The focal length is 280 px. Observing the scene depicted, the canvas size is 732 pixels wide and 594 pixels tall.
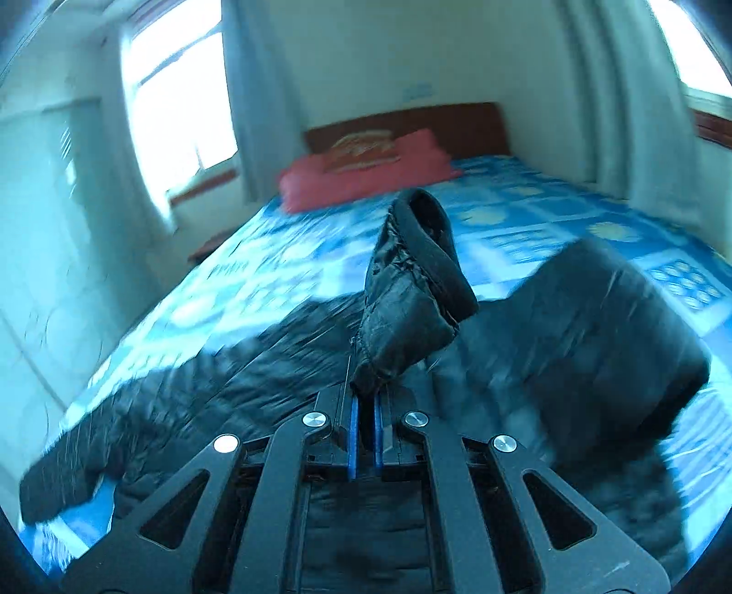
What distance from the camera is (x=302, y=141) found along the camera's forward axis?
140.8cm

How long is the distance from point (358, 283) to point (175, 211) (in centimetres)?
195.2

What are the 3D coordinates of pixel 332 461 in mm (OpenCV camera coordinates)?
(-9, 43, 63)

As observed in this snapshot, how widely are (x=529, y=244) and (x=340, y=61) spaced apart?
5.017ft

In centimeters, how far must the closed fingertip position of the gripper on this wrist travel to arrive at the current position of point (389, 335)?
4.6

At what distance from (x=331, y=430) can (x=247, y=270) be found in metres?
0.694

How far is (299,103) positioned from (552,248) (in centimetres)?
156.1

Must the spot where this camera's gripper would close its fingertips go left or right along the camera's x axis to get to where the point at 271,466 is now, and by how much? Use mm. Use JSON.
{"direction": "left", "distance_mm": 24}

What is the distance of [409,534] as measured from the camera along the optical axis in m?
0.136

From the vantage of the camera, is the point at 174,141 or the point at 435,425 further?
the point at 174,141

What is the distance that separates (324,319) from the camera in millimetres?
364

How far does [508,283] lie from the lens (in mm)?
379

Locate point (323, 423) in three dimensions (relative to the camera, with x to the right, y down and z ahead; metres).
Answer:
(-0.013, 0.037, 0.074)

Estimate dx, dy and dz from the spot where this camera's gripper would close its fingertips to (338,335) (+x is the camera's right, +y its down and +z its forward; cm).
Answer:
(-3.6, 1.2, 20.8)

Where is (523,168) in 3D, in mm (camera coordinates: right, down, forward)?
(752, -611, 1109)

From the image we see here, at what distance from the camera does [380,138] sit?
1.193m

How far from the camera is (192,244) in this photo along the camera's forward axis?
1.788m

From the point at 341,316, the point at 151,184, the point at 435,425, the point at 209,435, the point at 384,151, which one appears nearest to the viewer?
the point at 435,425

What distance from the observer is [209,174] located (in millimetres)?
1619

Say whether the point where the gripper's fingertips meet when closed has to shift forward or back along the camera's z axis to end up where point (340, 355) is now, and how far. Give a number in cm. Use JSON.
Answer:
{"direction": "forward", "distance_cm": 17.9}

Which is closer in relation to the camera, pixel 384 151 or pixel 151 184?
pixel 384 151

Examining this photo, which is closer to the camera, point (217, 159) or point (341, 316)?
point (341, 316)

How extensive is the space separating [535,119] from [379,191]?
32.86 inches

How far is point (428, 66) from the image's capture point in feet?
3.948

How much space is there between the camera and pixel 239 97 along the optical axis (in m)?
1.188

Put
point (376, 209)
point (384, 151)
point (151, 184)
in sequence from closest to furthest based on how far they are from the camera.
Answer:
point (376, 209) < point (384, 151) < point (151, 184)

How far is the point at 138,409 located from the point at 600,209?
1054 millimetres
